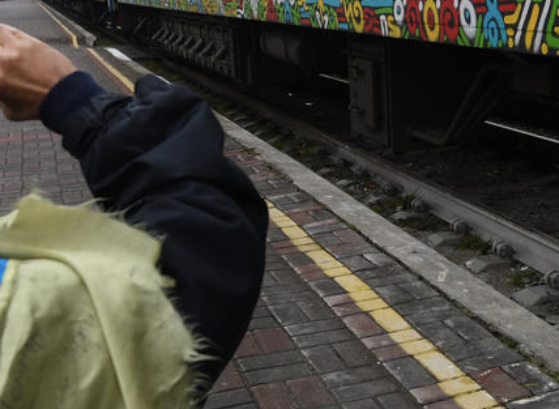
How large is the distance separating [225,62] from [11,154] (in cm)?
304

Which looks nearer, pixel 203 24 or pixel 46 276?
pixel 46 276

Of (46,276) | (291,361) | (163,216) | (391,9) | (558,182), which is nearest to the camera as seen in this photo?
(46,276)

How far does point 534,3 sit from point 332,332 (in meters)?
1.47

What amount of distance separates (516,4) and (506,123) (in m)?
3.52

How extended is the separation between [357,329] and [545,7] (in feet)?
4.58

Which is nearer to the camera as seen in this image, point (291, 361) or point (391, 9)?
point (291, 361)

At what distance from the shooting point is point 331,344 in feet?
10.6

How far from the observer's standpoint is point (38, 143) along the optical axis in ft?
23.4

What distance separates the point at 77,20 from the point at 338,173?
25559 millimetres

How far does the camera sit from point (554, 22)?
122 inches

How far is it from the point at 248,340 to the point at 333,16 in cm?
239

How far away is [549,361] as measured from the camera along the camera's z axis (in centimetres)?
299

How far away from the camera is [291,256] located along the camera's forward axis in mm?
4063

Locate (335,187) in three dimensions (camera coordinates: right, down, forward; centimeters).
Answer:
(32, -11, 503)

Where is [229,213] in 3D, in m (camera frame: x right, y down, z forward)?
(-0.07, 0.01, 1.18)

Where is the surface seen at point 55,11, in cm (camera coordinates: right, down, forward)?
(-1066, -920, 3864)

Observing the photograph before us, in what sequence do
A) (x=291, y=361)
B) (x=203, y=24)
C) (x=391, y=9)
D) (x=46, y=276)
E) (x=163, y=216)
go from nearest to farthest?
(x=46, y=276) → (x=163, y=216) → (x=291, y=361) → (x=391, y=9) → (x=203, y=24)

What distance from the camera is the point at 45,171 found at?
615cm

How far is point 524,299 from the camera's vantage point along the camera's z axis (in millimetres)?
3638

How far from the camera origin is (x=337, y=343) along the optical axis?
323cm

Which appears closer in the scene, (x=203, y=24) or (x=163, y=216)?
(x=163, y=216)

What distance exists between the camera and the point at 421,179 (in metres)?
5.12
